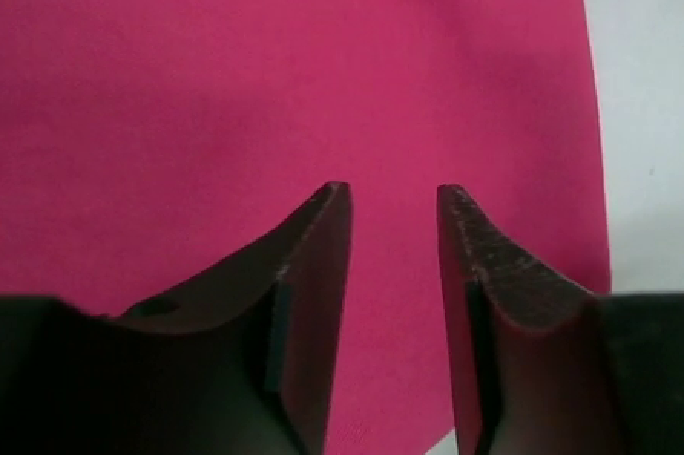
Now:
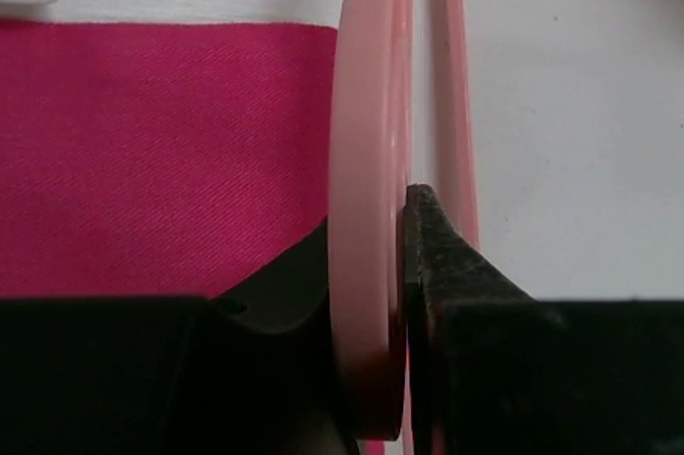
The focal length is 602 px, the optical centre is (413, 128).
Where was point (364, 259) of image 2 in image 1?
moved
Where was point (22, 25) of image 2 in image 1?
out of view
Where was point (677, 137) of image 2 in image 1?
out of view
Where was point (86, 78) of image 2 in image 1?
out of view
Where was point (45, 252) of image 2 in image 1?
out of view
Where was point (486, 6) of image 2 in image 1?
out of view
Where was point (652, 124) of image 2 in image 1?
out of view
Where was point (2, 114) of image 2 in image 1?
out of view
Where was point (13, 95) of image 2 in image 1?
out of view
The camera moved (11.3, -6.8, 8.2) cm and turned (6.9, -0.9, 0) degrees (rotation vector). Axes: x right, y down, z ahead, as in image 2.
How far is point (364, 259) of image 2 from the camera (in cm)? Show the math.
Same point in image 1: it moved, so can't triangulate
Depth by eye ≈ 7.7 cm
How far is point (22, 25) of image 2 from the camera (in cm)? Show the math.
Same point in image 1: out of view, so can't triangulate
Depth by eye ≈ 20.0 cm
